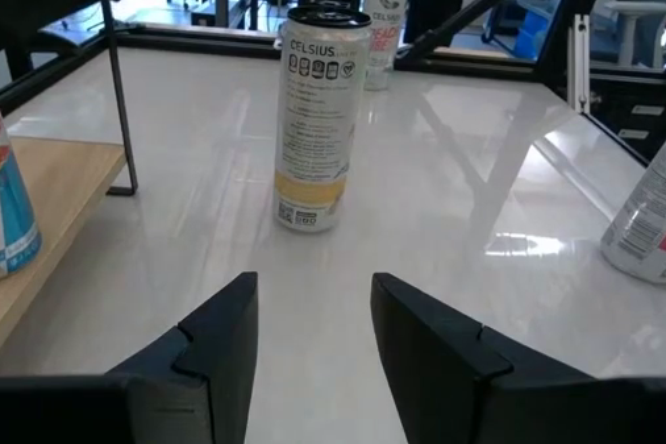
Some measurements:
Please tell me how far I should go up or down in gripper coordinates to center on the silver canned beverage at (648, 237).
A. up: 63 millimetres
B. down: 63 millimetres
B
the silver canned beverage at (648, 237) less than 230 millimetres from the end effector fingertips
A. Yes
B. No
B
